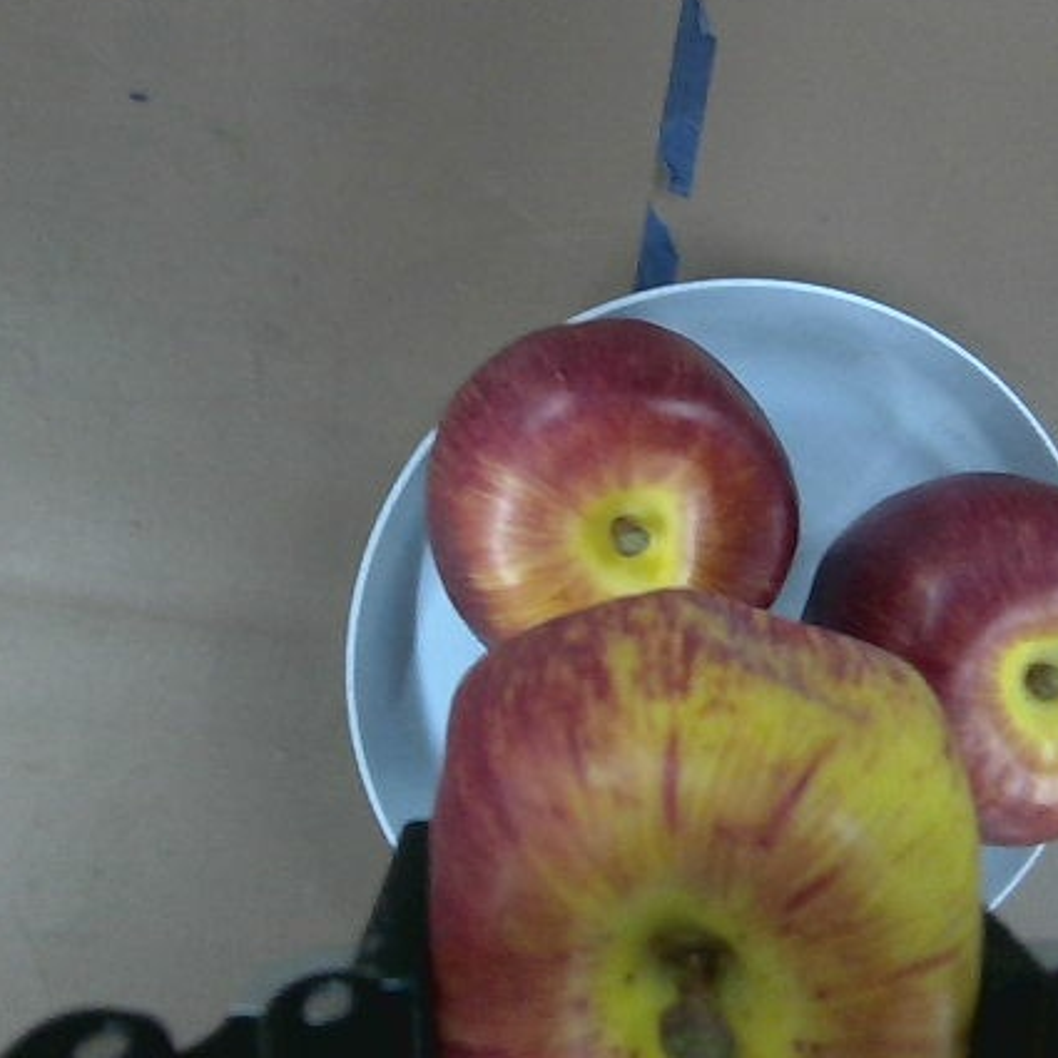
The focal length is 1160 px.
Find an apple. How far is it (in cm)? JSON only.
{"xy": [703, 827], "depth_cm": 11.9}
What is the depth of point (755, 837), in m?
0.119
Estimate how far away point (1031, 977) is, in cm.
11.1
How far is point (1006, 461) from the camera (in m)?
0.277
